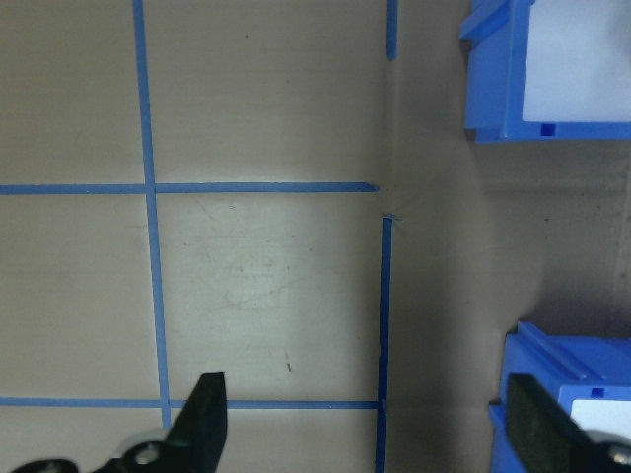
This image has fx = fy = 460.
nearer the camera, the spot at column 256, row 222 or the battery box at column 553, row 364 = battery box at column 553, row 364
